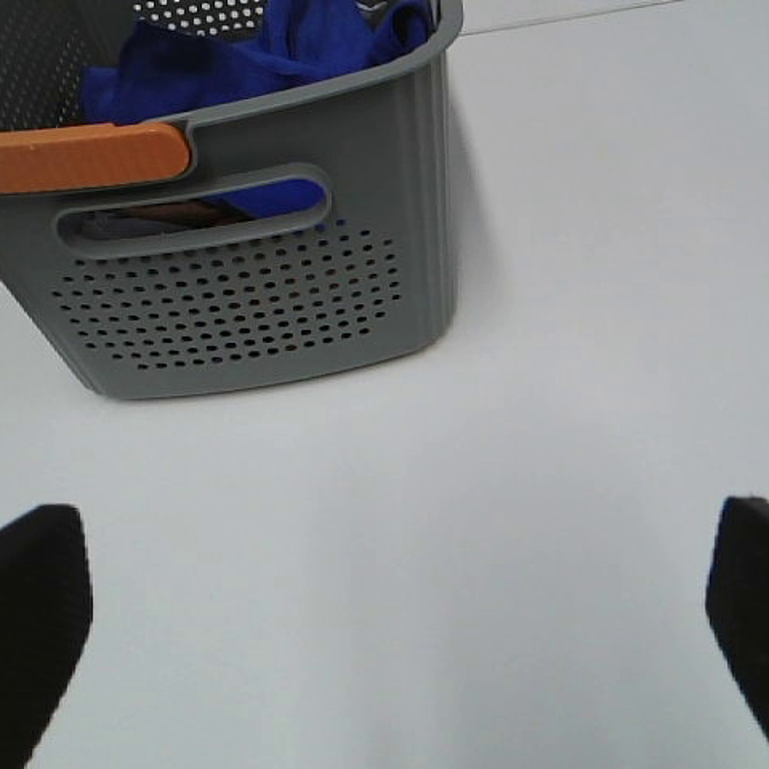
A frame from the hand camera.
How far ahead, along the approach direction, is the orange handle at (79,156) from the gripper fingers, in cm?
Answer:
22 cm
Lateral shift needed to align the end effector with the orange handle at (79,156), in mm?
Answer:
122 mm to the left
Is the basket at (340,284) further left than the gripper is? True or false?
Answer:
true
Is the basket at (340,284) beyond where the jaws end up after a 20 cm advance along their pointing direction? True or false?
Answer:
true
